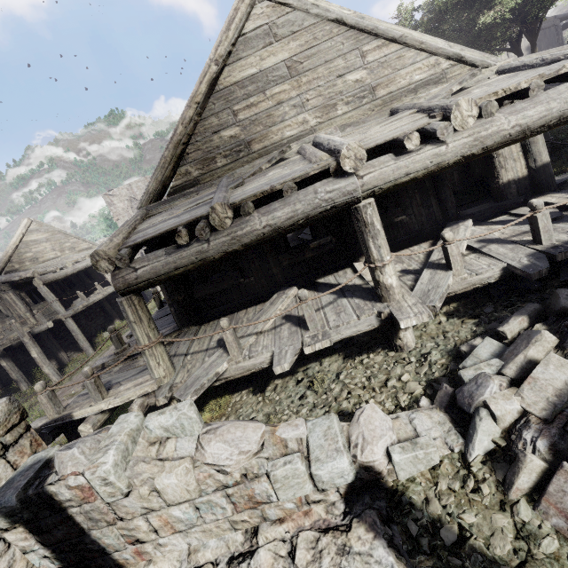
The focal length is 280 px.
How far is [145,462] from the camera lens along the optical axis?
329 centimetres

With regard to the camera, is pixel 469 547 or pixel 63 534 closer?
pixel 469 547

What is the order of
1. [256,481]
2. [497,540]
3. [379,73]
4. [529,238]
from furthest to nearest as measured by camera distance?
1. [379,73]
2. [529,238]
3. [256,481]
4. [497,540]

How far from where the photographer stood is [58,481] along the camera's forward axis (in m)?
3.12

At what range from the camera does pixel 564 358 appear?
130 inches

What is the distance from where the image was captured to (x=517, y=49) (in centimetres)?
1450

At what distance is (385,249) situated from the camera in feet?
15.6

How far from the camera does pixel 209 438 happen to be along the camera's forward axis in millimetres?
3514

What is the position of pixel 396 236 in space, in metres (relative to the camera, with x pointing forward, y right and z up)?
(7.07, 2.79, 1.18)

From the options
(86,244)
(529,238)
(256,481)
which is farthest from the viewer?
(86,244)

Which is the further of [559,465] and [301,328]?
[301,328]

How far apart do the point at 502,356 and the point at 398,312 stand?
1410mm

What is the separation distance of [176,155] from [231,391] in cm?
589

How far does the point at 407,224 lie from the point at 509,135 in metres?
2.76

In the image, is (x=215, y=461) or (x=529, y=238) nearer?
(x=215, y=461)

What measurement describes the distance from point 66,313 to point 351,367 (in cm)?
1689

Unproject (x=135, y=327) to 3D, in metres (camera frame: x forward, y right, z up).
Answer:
(5.20, -2.72, -0.79)

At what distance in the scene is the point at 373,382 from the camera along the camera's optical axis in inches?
196

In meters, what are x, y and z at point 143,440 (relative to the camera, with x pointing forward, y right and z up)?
(3.53, -1.75, -1.95)

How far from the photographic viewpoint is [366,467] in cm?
342

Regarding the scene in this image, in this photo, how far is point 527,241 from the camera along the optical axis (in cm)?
516

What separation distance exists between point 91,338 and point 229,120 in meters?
18.9

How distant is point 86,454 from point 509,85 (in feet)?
25.4
